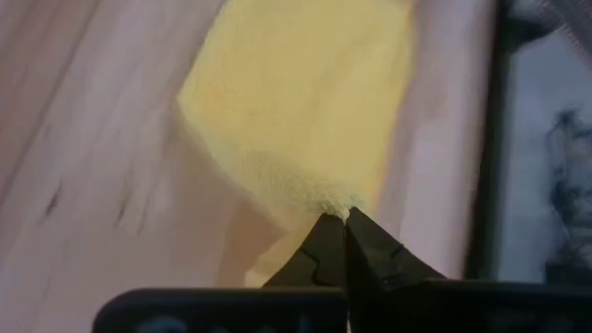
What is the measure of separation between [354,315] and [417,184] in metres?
0.20

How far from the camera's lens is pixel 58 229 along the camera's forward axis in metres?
0.14

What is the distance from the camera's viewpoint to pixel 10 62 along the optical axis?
0.14 meters

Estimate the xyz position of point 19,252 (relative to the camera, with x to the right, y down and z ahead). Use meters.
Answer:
(-0.112, 0.035, 0.135)

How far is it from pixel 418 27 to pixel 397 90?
70 millimetres

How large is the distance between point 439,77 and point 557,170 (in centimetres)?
248.5

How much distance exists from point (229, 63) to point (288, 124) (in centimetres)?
5.0

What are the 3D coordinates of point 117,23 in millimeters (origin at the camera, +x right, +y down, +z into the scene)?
(-87, -70, 161)

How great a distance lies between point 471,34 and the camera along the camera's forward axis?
1.088ft

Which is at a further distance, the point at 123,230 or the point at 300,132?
the point at 300,132

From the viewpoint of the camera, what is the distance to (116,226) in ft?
0.50

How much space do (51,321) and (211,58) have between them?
0.14m

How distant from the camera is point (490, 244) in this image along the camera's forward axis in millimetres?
291

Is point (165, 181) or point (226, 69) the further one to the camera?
point (226, 69)

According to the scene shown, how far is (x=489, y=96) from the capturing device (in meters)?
0.34

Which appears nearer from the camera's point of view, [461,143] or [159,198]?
[159,198]

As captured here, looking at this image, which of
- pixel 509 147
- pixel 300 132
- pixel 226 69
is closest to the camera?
pixel 226 69

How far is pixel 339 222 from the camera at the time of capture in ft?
0.31

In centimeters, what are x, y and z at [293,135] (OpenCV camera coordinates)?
(-0.1, -1.9, 20.7)

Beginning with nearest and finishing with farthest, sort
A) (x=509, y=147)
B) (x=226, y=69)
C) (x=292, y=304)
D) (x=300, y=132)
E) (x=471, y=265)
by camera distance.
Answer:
(x=292, y=304) < (x=226, y=69) < (x=300, y=132) < (x=471, y=265) < (x=509, y=147)

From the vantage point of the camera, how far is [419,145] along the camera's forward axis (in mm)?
271

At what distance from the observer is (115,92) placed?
158 mm

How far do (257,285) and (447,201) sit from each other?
0.614ft
